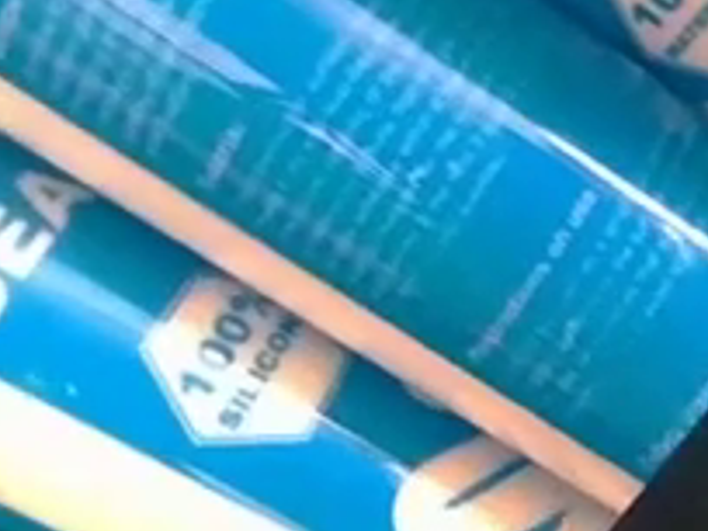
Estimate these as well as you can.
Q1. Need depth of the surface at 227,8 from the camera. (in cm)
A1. 11.6 cm.

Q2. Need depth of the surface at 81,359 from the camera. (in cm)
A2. 13.4 cm.

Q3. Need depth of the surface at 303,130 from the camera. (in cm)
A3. 11.6 cm.

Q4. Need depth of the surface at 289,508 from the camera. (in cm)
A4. 13.5 cm.

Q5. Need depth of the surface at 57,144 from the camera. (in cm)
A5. 12.7 cm.

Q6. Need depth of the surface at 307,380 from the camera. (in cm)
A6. 13.5 cm.

